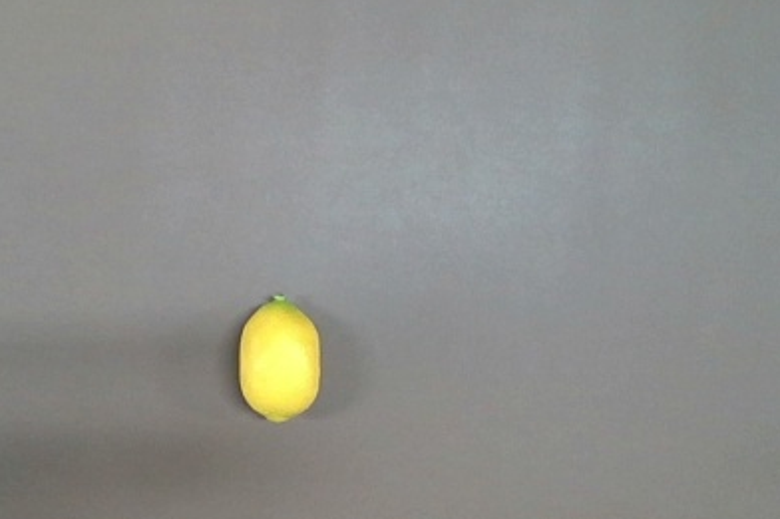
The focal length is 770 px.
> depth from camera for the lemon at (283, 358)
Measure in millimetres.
About 540mm from the camera.
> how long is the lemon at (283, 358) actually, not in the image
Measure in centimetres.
I'd guess 9.3cm.
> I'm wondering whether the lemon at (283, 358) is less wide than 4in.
Yes
